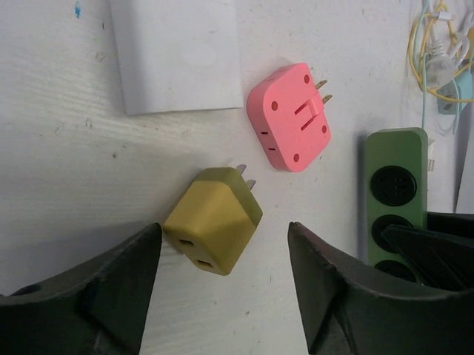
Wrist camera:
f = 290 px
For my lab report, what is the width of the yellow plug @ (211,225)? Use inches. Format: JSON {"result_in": 1.7}
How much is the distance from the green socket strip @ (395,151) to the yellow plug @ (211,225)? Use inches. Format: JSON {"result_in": 7.3}
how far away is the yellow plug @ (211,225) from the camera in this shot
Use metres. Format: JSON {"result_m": 0.143}
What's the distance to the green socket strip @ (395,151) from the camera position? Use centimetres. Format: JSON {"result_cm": 24.6}
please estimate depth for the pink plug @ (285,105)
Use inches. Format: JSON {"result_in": 7.3}
